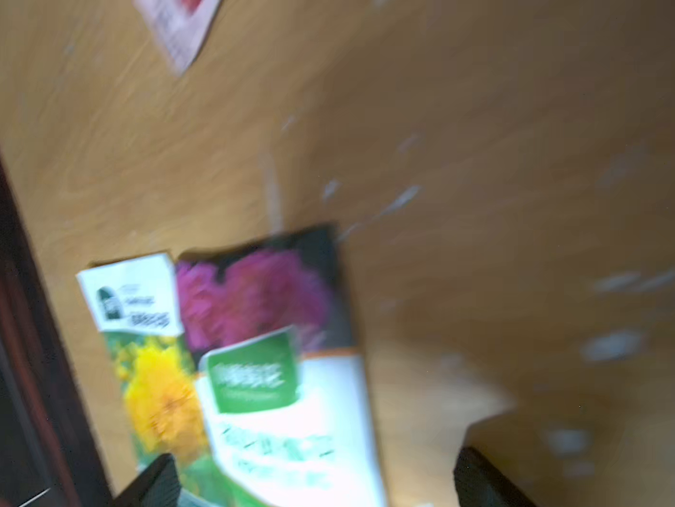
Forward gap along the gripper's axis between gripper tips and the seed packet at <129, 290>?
In the gripper's forward direction, the gap from the tips to the seed packet at <129, 290> measures 4.7 inches.
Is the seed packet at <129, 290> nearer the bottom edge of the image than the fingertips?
No.
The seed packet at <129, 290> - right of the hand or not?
no
